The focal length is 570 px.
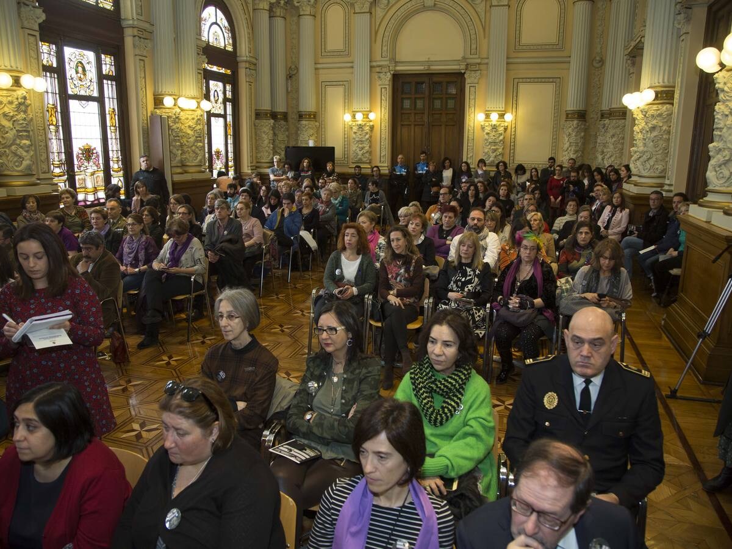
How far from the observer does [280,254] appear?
29.2 ft

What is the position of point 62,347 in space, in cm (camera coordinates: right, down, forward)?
(-169, 41, 315)

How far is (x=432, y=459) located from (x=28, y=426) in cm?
162

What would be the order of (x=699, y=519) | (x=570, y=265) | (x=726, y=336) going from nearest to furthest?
(x=699, y=519) → (x=726, y=336) → (x=570, y=265)

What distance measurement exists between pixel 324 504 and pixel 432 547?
415mm

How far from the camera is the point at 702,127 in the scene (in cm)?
842

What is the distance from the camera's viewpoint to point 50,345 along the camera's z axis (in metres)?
2.93

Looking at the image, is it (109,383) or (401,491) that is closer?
(401,491)

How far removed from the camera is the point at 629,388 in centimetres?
249

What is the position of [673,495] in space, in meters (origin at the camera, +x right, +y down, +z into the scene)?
(1.84, 1.32, 3.49)

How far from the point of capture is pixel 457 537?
1.91 m

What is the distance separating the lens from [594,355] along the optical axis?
96.6 inches

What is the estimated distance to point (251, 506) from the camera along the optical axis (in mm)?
1924

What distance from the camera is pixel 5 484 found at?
215cm

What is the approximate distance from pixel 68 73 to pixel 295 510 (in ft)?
31.9

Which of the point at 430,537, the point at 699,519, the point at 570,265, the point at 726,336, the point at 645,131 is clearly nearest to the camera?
the point at 430,537

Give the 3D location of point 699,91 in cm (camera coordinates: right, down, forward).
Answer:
(487, -267, 849)

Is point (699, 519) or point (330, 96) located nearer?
point (699, 519)

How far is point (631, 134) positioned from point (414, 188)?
547 cm

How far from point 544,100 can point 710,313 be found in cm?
1136

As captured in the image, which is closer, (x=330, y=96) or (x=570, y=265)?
(x=570, y=265)

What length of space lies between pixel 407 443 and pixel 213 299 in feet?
19.4

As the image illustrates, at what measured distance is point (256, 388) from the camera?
3134 millimetres
